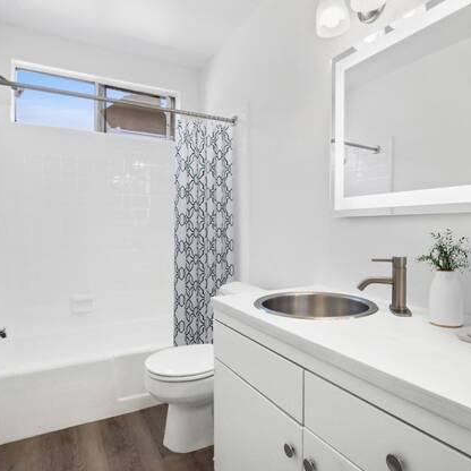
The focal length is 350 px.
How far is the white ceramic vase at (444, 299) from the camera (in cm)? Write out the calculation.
Opposite edges: (445, 270), (446, 327)
Real size: about 16.7 cm
Size in the image = sqrt((446 - 445)^2 + (327 - 270)^2) = 57 px
Depth = focal length * real size / size in the image = 350 * 16.7 / 57 = 102.5 cm
